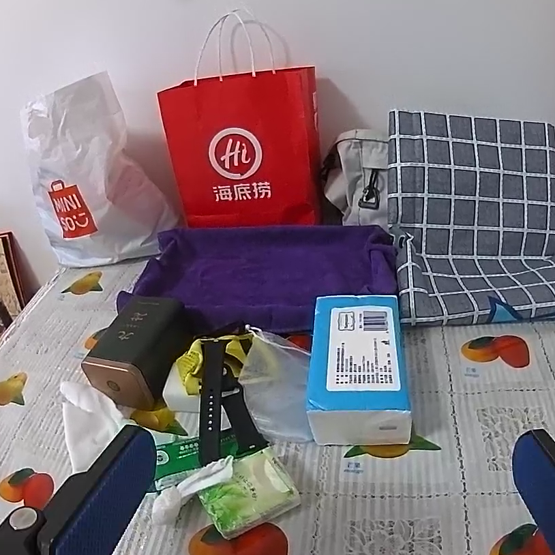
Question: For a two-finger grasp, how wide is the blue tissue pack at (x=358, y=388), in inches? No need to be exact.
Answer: Something like 3 inches.

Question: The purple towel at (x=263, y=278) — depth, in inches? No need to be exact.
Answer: 24 inches or so.

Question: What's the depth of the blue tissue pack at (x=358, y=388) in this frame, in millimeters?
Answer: Somewhere near 357 millimeters.

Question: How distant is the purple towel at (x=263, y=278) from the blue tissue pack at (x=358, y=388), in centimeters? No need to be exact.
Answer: Around 29 centimeters, point to point.

